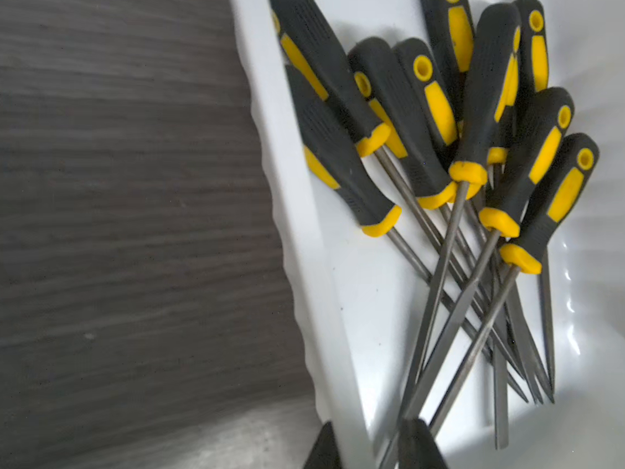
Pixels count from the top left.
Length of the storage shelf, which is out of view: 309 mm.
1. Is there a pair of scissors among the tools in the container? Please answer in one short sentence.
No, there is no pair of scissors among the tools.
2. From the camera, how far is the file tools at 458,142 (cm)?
~13.2 centimeters
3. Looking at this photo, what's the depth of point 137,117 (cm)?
~11.8 centimeters
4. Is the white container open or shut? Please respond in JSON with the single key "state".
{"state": "open"}
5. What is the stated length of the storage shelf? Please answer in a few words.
It is 309 mm.
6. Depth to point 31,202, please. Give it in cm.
~11.0 centimeters
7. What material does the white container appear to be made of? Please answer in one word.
Plastic
